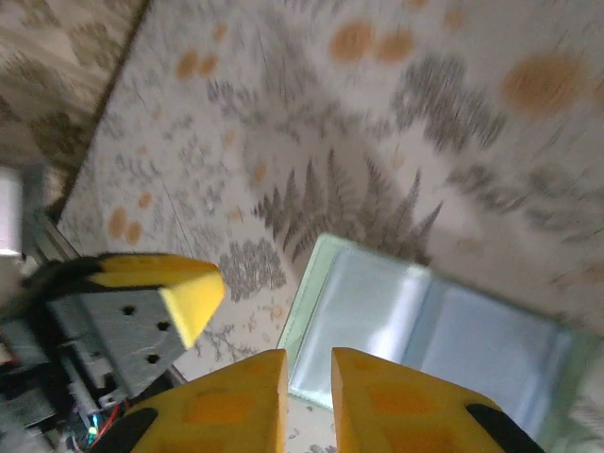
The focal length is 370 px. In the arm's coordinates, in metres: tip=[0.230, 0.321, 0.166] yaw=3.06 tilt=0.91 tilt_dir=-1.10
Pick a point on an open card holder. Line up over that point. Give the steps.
Open card holder: at (426, 329)
Going straight down, the gripper lands at: (450, 348)
Gap right in the picture ≈ -0.012 m
Gap up in the picture ≈ 0.011 m
Picture right, in the arm's axes = (cos(yaw), sin(yaw)) = (cos(3.06), sin(3.06)) = (-0.997, 0.082)
Picture up, in the arm's axes = (-sin(yaw), cos(yaw)) = (-0.082, -0.997)
Move = gap right · picture right + gap up · picture up = -0.012 · (-0.997, 0.082) + 0.011 · (-0.082, -0.997) = (0.011, -0.012) m
New position = tip + move = (0.230, 0.321) + (0.011, -0.012) = (0.241, 0.309) m
Length of the move = √(0.011² + (-0.012)²) = 0.016 m
Lined up before moving (within 0.02 m)? 0.016 < 0.02, so yes
